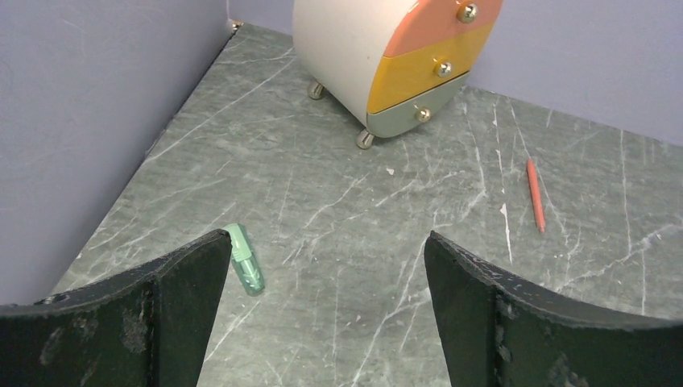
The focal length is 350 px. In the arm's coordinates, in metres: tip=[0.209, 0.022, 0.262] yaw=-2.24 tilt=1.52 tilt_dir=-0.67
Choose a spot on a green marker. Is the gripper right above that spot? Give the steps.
Green marker: at (245, 264)
Spot straight below the gripper: (286, 358)
Error right in the image ≈ -0.056 m
Error up in the image ≈ 0.092 m
Image right, in the arm's axes = (cos(yaw), sin(yaw)) = (cos(-2.24), sin(-2.24)) = (-0.620, -0.784)
Image up, in the arm's axes = (-sin(yaw), cos(yaw)) = (0.784, -0.620)
Move = error right × image right + error up × image up = -0.056 × (-0.620, -0.784) + 0.092 × (0.784, -0.620) = (0.107, -0.013) m
Target = tip + move = (0.209, 0.022) + (0.107, -0.013) = (0.316, 0.009) m
Length of the move = √(0.107² + (-0.013)²) = 0.108 m
Lined up (within 0.02 m)? 0.108 ≥ 0.02, so no
